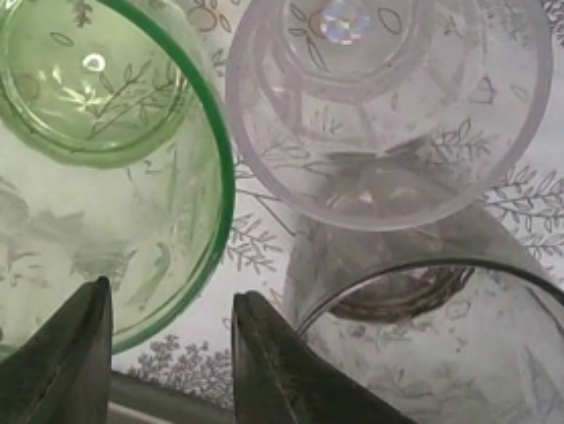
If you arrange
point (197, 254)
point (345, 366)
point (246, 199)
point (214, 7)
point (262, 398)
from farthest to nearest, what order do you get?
point (345, 366), point (246, 199), point (214, 7), point (197, 254), point (262, 398)

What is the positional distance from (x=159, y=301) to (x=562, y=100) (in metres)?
0.141

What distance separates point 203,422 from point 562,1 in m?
0.181

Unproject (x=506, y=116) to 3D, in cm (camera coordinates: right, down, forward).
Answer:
(6.2, -2.7, 23.3)

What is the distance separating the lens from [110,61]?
0.227 meters

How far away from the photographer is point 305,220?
25.3cm

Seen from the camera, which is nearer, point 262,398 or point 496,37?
point 262,398

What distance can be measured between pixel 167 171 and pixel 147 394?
89mm

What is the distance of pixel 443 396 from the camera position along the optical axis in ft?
0.920

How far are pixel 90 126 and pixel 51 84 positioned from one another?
0.056ft

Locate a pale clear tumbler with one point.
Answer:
(390,76)

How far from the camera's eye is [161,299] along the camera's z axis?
0.161 metres

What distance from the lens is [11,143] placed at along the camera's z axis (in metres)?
0.231

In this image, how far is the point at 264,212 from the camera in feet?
0.826

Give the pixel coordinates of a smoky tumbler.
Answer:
(451, 341)

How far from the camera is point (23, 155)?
0.234m

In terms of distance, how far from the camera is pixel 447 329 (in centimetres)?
26.5

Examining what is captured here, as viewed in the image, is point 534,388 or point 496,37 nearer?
point 534,388

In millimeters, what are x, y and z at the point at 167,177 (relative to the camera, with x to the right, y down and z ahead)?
(-36, -11, 243)
